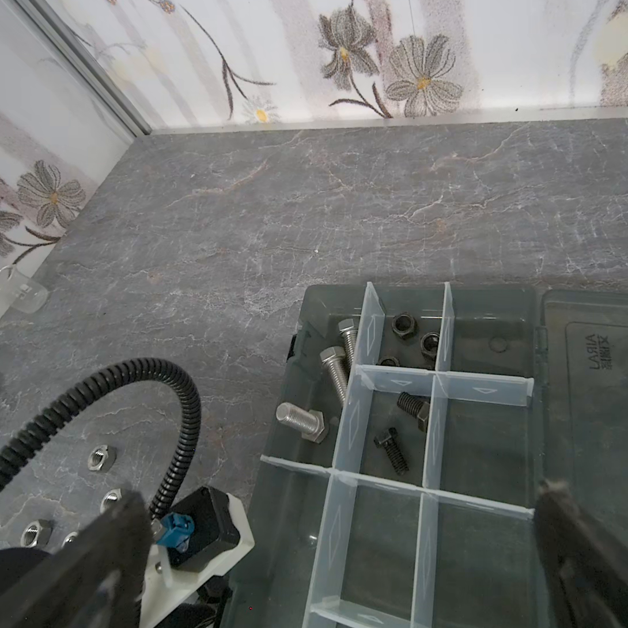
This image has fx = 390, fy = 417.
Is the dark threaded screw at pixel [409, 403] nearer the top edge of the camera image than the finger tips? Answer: Yes.
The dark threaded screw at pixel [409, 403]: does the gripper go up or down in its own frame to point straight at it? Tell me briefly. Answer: Go down.
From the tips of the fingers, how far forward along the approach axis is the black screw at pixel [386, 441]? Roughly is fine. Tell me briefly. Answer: Roughly 6 inches.
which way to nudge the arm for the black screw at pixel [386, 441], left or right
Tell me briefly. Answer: Looks like right.
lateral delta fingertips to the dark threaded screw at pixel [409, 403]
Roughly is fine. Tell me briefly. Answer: Probably 2 inches right.
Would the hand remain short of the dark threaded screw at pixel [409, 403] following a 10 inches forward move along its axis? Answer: No
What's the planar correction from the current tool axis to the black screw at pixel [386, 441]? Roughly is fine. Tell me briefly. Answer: It's 2 inches right and 6 inches down.
